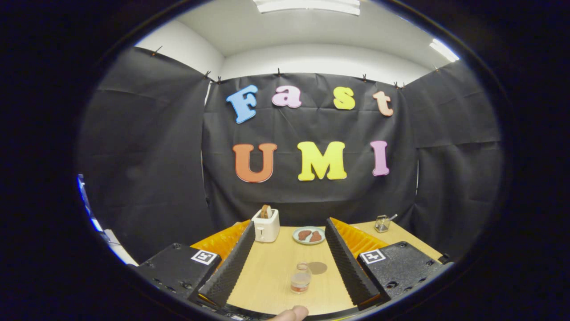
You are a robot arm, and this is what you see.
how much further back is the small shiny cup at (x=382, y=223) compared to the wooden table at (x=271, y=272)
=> About 0.269 meters further away.
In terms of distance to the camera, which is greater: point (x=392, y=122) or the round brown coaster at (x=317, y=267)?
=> Point (x=392, y=122) is more distant.
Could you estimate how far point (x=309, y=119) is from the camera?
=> About 1.052 meters.
